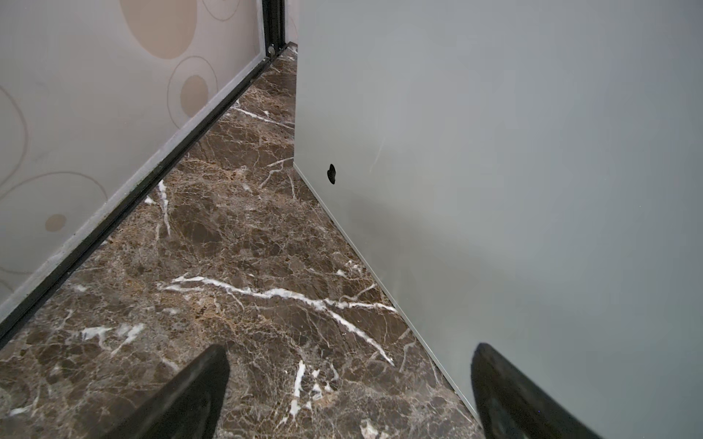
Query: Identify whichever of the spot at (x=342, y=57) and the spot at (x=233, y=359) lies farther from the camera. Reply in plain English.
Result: It's the spot at (x=233, y=359).
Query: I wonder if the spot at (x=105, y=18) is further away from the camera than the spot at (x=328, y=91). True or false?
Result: true
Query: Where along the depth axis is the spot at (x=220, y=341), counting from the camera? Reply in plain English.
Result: The spot at (x=220, y=341) sits about 22.4 cm away.
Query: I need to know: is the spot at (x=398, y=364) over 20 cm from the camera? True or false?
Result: true
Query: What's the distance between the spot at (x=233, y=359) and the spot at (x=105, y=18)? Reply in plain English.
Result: My estimate is 32.1 cm.
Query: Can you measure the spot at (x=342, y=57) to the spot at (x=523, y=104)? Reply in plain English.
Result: About 11.8 cm.
